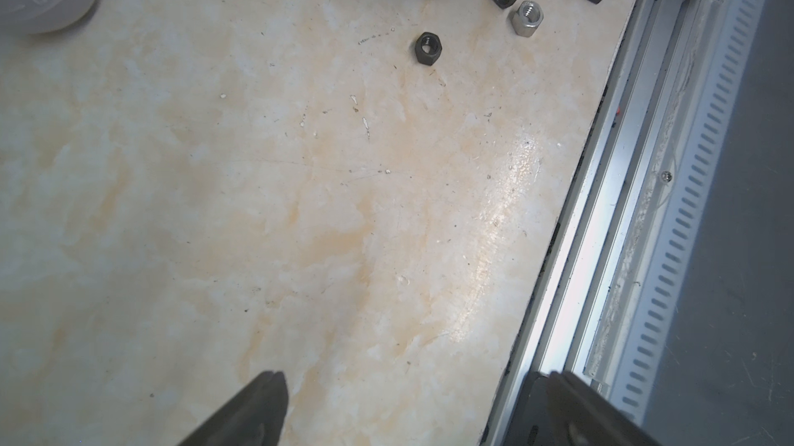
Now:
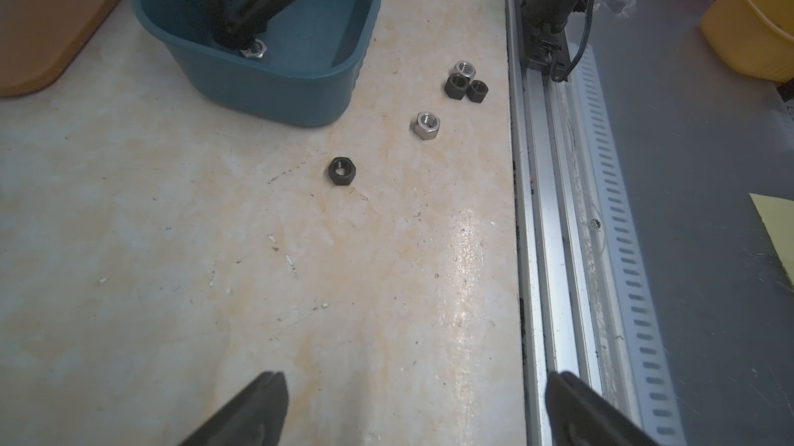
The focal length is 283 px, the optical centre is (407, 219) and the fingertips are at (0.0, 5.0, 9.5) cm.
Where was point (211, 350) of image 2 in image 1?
[298, 177]
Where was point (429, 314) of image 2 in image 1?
[472, 207]
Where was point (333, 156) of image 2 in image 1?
[423, 30]
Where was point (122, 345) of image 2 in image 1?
[236, 152]
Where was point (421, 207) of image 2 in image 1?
[493, 108]
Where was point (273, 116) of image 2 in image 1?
out of view
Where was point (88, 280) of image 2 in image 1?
[213, 93]
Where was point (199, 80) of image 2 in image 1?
out of view
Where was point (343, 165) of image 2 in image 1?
[430, 43]
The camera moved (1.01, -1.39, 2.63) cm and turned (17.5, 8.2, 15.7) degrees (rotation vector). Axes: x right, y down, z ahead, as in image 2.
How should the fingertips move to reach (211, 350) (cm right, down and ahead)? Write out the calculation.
Match in image 1: (298, 177)
Lens distortion: small, but non-square pixels can throw off triangulation
Depth: about 17.9 cm
Right of the camera: about -12.5 cm
Down from the camera: about 7.7 cm
From the fingertips = (right, down, depth) - fingertips = (-12.5, 7.7, 17.9) - (0.0, 5.0, 9.5) = (-12.5, 2.7, 8.4) cm
Would the fingertips close on that exact spot? no
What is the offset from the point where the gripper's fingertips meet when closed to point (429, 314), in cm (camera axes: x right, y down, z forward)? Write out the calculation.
Match in image 1: (472, 207)
Lens distortion: small, but non-square pixels can throw off triangulation
Depth: about 21.6 cm
Right of the camera: about 1.7 cm
Down from the camera: about 6.8 cm
From the fingertips = (right, down, depth) - fingertips = (1.7, 6.8, 21.6) - (0.0, 5.0, 9.5) = (1.7, 1.8, 12.1) cm
Would the fingertips close on that exact spot? no
